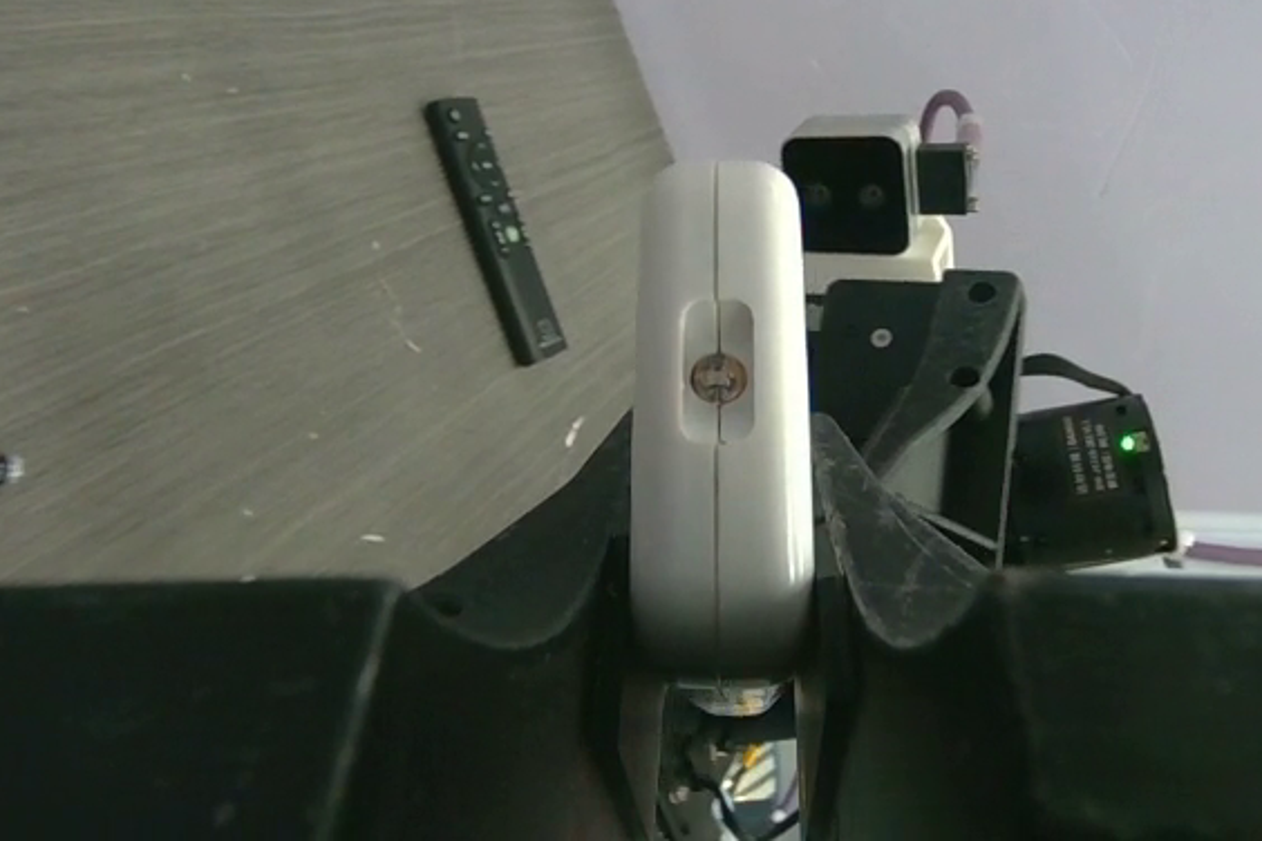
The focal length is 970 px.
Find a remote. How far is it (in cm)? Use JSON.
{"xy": [455, 124], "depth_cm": 52.1}
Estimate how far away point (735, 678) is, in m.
0.09
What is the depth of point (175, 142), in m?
0.37
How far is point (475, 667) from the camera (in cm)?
4.7
